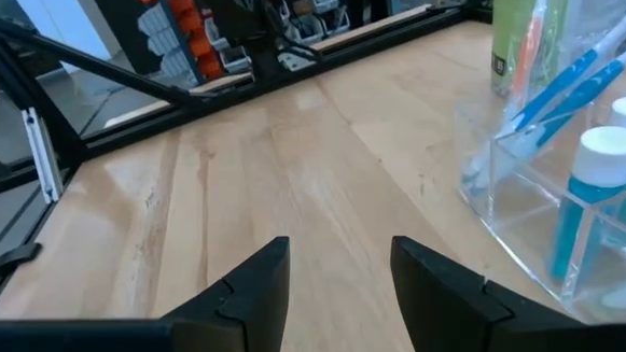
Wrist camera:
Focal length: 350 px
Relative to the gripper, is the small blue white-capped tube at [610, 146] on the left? No
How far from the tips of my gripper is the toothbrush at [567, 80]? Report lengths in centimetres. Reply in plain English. That's about 19.9 centimeters.
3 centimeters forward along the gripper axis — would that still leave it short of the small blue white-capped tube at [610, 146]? Yes
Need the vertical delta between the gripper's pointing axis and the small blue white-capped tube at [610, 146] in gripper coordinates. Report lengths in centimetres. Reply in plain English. Estimate: 1.9 centimeters up.
